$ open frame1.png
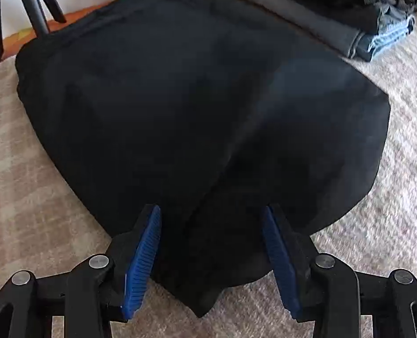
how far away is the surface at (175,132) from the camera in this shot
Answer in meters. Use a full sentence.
The surface at (175,132) has a depth from the camera of 0.144 m.
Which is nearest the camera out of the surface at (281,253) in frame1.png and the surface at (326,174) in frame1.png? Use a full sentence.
Between the surface at (281,253) in frame1.png and the surface at (326,174) in frame1.png, the one that comes first in depth is the surface at (281,253) in frame1.png.
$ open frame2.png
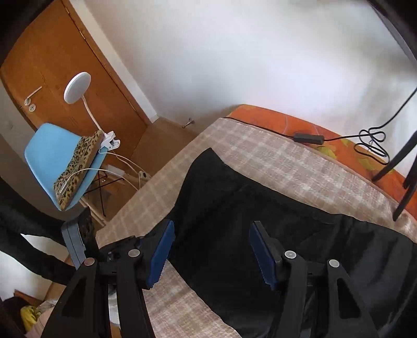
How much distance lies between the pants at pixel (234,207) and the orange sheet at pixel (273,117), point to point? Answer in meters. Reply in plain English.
Straight-line distance, the pants at pixel (234,207) to the orange sheet at pixel (273,117): 0.258 m.
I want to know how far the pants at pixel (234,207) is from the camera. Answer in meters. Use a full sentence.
The pants at pixel (234,207) sit 0.245 m from the camera.
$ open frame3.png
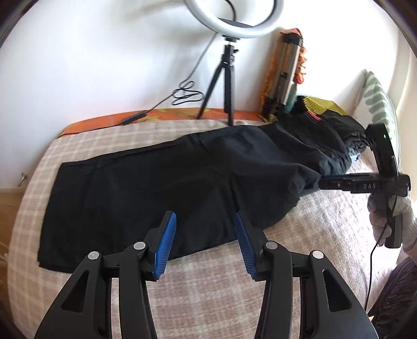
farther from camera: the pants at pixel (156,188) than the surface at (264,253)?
Yes.
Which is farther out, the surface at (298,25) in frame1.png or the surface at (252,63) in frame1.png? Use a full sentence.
Between the surface at (252,63) in frame1.png and the surface at (298,25) in frame1.png, the one that lies farther from the camera is the surface at (298,25) in frame1.png.
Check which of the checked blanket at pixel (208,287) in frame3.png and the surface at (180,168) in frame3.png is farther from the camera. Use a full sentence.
Given the checked blanket at pixel (208,287) in frame3.png and the surface at (180,168) in frame3.png, the farther one from the lens is the surface at (180,168) in frame3.png.
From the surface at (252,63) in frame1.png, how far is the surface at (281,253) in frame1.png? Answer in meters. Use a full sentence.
Taking depth into account, the surface at (252,63) in frame1.png and the surface at (281,253) in frame1.png are 0.122 m apart.
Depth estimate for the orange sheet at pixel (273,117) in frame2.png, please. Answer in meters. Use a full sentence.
Along the camera's viewing axis, the orange sheet at pixel (273,117) in frame2.png is 0.354 m out.
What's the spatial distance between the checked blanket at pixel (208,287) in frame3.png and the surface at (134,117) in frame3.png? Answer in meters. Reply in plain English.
Straight-line distance, the checked blanket at pixel (208,287) in frame3.png to the surface at (134,117) in frame3.png: 0.380 m.
